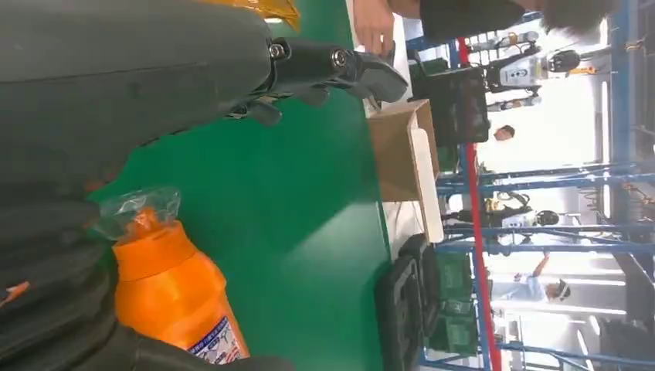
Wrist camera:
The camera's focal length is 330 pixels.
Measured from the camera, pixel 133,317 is 0.23 meters away.
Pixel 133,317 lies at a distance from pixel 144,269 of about 0.03 meters.
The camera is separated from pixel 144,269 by 0.23 meters.
